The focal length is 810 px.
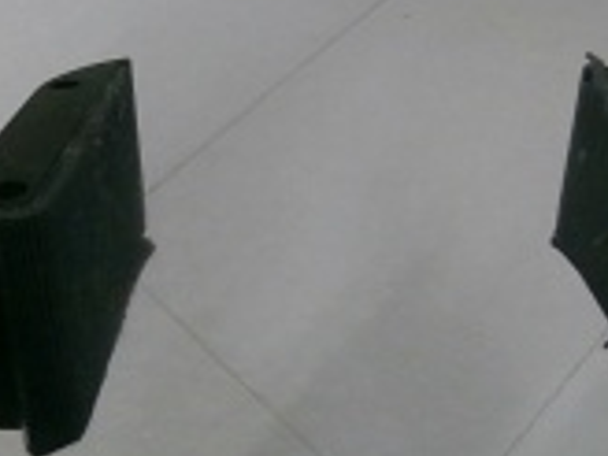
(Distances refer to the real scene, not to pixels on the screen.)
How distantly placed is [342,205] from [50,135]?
3.67 inches

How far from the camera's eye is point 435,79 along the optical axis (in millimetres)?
192

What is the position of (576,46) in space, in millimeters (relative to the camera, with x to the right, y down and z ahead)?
(66, -44, 195)

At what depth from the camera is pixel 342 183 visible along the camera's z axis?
0.179 meters

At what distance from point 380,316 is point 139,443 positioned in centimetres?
5.3

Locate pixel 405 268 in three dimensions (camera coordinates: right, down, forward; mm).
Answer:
(21, 8, 167)

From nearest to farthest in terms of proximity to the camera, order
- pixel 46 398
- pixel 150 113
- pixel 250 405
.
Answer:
pixel 46 398 < pixel 250 405 < pixel 150 113

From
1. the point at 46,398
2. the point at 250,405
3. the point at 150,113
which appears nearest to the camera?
the point at 46,398

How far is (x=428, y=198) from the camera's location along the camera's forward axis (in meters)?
0.176

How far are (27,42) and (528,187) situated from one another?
0.130m

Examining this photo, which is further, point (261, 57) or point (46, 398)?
point (261, 57)

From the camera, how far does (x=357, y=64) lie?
19.6 centimetres

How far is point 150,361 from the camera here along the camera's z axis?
0.161 metres

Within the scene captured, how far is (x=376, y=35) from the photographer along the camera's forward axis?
200mm

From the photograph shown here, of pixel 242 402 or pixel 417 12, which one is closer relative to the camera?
pixel 242 402

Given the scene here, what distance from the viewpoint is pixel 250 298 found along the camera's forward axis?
167 millimetres

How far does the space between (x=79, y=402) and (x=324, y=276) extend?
84 millimetres

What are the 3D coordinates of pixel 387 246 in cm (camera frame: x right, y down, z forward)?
(1.8, 0.4, 17.0)

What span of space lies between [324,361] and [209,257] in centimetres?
3.4

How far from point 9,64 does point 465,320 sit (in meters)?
0.130

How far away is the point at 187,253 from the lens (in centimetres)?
17.3

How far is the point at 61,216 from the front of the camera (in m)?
0.082

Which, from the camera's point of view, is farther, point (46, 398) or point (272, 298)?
point (272, 298)
